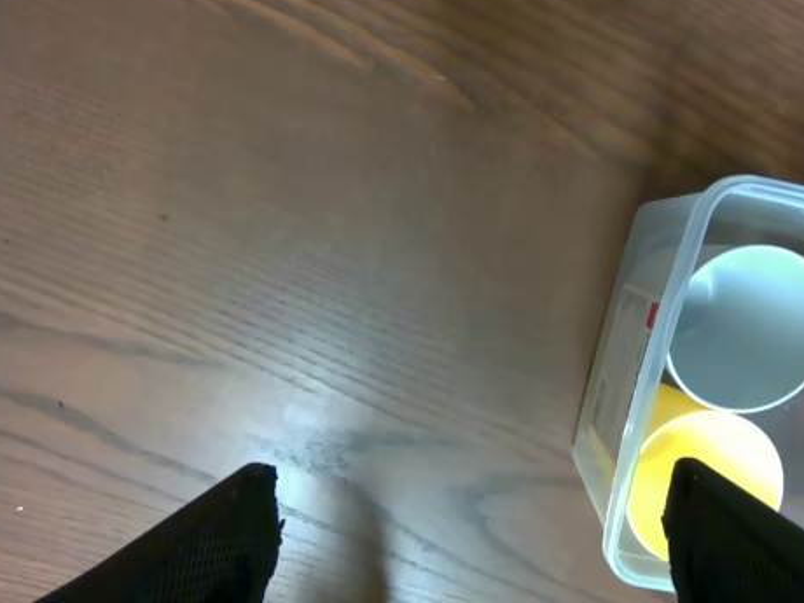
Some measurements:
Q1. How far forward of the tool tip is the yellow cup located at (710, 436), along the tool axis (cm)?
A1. Roughly 14.6 centimeters.

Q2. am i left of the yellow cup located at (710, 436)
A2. Yes

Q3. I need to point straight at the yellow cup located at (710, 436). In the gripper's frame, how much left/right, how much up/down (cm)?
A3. 12.2 centimeters to the right; 11.3 centimeters down.

